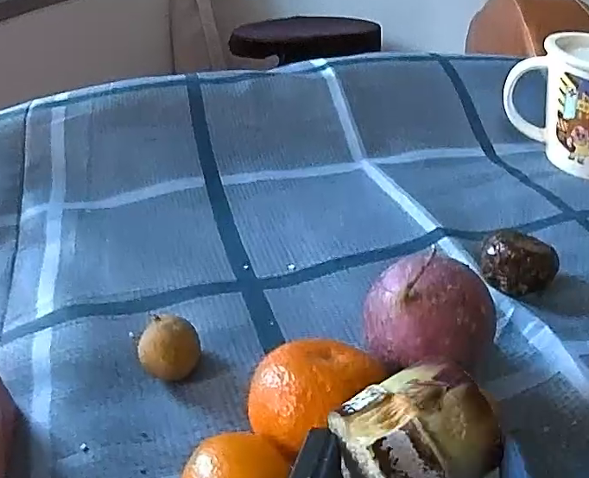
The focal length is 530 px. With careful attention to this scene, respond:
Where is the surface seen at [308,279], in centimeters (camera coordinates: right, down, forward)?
(0.7, 1.9, 25.7)

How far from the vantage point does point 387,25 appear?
235.3 cm

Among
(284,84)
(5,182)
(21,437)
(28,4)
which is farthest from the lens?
(28,4)

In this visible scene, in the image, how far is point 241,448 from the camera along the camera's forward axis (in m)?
0.138

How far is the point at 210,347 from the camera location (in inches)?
8.60

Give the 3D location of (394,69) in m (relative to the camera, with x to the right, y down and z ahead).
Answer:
(0.075, -0.137, 0.407)

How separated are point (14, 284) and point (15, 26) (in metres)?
1.486

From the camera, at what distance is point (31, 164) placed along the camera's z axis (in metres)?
0.340

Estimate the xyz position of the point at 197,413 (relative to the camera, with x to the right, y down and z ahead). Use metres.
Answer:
(-0.038, 0.063, 0.187)

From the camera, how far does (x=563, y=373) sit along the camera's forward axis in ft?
0.610

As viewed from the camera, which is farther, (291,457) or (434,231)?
(434,231)

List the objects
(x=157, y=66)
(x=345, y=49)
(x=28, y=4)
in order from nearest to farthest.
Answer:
(x=28, y=4) < (x=345, y=49) < (x=157, y=66)

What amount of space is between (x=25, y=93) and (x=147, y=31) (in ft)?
2.571

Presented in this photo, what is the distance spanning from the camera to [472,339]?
166 mm

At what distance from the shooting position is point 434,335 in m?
0.164

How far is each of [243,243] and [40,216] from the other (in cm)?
13.8

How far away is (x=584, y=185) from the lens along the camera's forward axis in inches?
13.52

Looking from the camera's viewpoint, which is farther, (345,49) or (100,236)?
(345,49)

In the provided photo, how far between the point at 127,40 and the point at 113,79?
0.183 meters

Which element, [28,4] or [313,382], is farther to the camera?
[28,4]

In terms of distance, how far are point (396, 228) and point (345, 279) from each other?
0.053m

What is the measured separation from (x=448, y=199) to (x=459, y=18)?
2.260 metres

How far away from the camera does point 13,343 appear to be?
0.226 m
